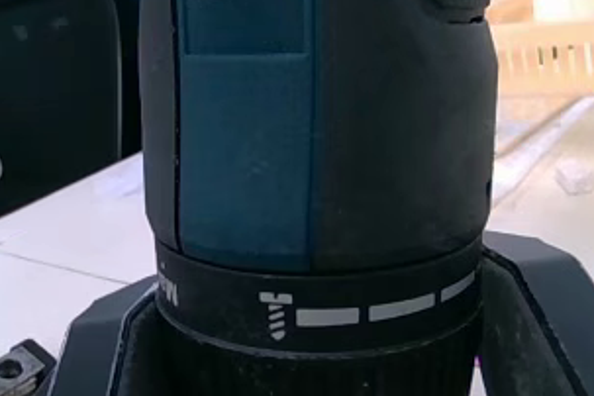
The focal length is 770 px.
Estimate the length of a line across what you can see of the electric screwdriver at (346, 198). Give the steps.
Actual span: about 3.5 cm
Endpoints: (148, 198), (489, 198)
Span in the image = 489 - 148 = 341 px
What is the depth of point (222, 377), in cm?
7.9
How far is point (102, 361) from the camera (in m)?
0.07
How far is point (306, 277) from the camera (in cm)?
7.2
